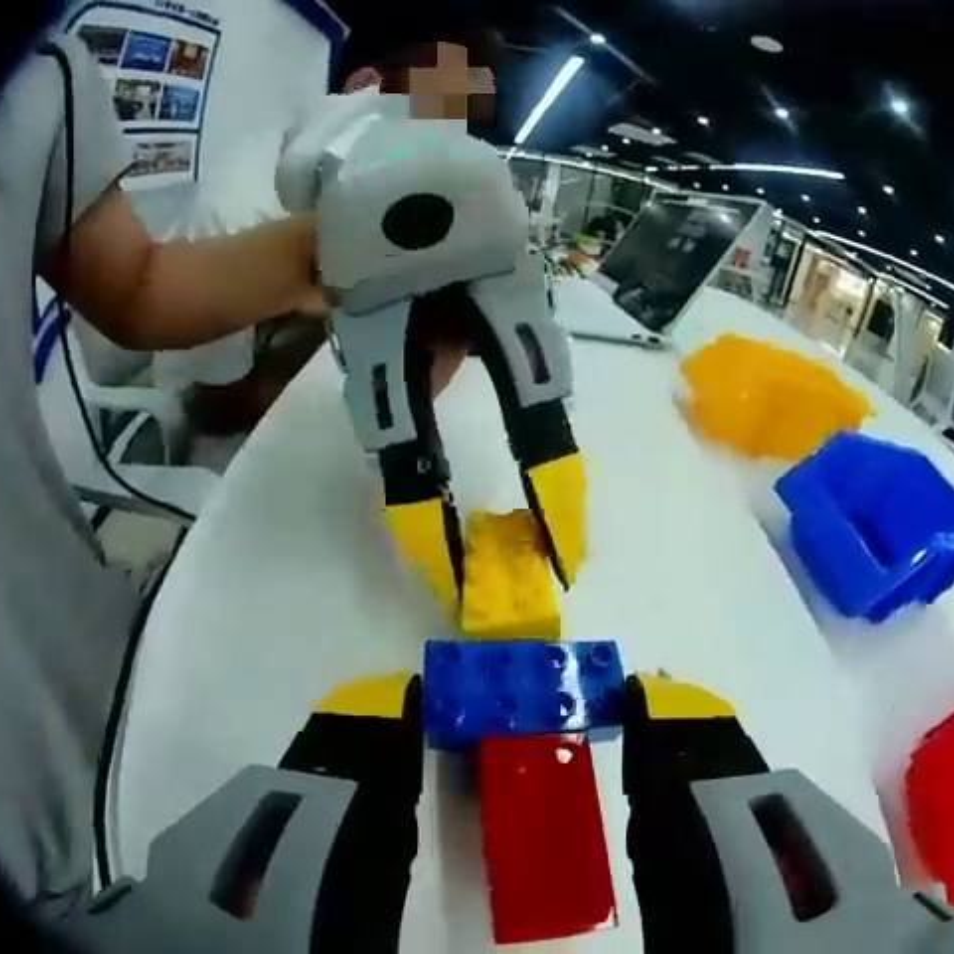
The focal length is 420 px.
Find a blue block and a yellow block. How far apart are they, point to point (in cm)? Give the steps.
Blue block: pixel (523, 686), depth ≈ 11.0 cm
Yellow block: pixel (509, 595), depth ≈ 14.2 cm
Difference across the image ≈ 2.0 cm
Depth difference = 14.2 − 11.0 = 3.2 cm
Distance = √(difference across the image² + depth difference²) = √(2.0² + 3.2²) = 3.8 cm
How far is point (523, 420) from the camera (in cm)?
15.3
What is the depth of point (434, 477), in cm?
15.0
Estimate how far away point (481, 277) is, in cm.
15.4
